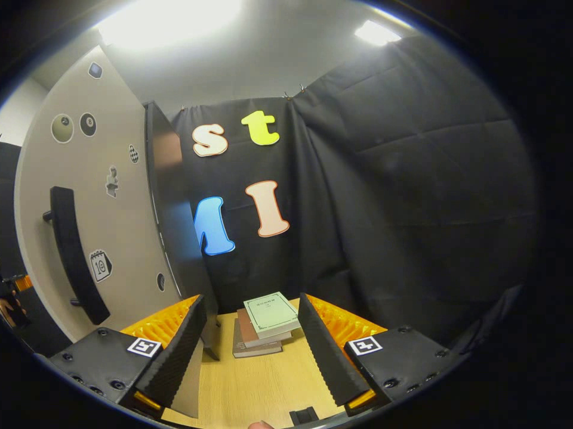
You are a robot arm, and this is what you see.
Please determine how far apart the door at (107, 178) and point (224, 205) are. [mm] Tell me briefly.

From the door at (107, 178) to point (224, 205) it is 688 millimetres.

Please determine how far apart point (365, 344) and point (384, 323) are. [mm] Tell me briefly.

From point (365, 344) to point (384, 323) it is 889 millimetres.

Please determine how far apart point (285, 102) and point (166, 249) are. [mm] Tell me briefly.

From point (285, 102) to point (166, 249) it is 1160 millimetres.

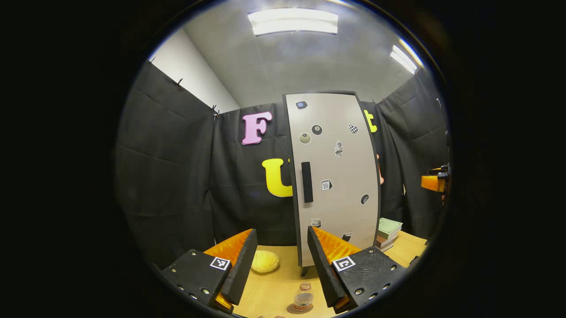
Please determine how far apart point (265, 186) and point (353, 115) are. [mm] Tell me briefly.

From point (265, 186) to point (353, 115) it is 784 millimetres.

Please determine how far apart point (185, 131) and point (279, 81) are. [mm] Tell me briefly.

From point (185, 131) to point (279, 81) it is 2052 millimetres.

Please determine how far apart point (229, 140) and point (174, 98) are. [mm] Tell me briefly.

From point (229, 140) to point (174, 98) it is 705 millimetres.

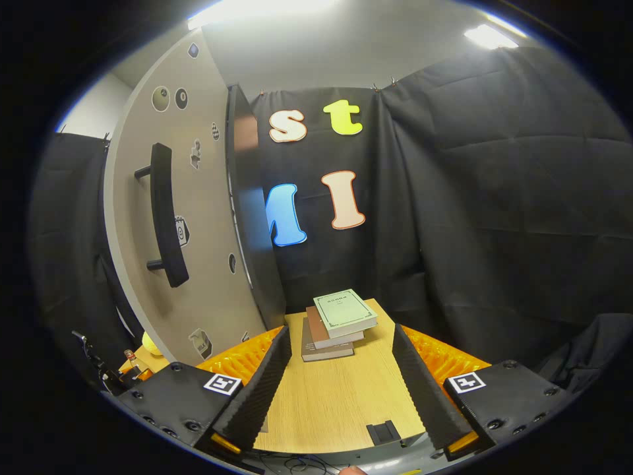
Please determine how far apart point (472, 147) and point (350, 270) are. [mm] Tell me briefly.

From point (472, 147) to point (350, 270) it is 802 millimetres.

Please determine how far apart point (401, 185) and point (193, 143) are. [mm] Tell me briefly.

From point (401, 185) to point (193, 143) it is 853 millimetres.

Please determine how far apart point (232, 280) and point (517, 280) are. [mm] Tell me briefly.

From point (232, 280) to point (517, 280) it is 840 millimetres.

